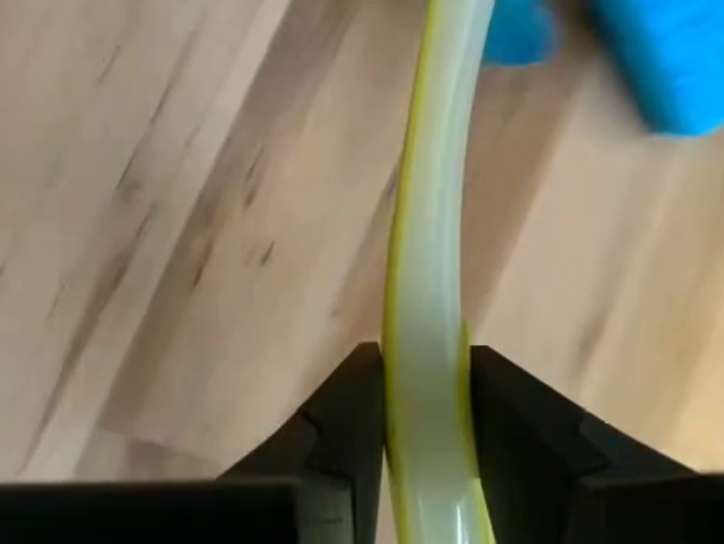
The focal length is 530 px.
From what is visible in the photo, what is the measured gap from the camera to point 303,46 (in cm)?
14.0

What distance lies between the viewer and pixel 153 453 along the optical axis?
0.138m

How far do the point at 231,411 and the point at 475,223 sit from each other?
87 millimetres

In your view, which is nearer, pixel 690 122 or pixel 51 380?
pixel 51 380

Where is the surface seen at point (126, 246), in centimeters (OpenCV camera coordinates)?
(-5.8, -0.6, 13.3)

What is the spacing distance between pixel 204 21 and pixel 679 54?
0.437 feet

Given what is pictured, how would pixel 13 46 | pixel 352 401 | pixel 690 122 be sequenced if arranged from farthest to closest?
pixel 690 122, pixel 13 46, pixel 352 401

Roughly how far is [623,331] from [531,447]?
124mm

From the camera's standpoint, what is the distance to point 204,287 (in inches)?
5.43

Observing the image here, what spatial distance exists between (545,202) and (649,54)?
0.051 m

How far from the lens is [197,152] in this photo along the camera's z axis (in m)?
0.135

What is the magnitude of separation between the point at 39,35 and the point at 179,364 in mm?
85

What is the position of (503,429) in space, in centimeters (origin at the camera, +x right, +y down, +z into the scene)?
(2.1, 2.3, 7.8)

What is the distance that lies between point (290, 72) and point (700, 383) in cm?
17.4

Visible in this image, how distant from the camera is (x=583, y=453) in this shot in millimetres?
62

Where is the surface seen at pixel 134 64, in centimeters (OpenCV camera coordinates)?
(-5.5, -5.1, 13.0)

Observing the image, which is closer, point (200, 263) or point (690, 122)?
point (200, 263)

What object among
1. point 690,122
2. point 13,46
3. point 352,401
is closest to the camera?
point 352,401

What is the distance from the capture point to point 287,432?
0.226 ft

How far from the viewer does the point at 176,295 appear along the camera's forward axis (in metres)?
0.136

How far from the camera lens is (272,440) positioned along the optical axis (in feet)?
0.221

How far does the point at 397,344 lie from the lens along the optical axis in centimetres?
9.2
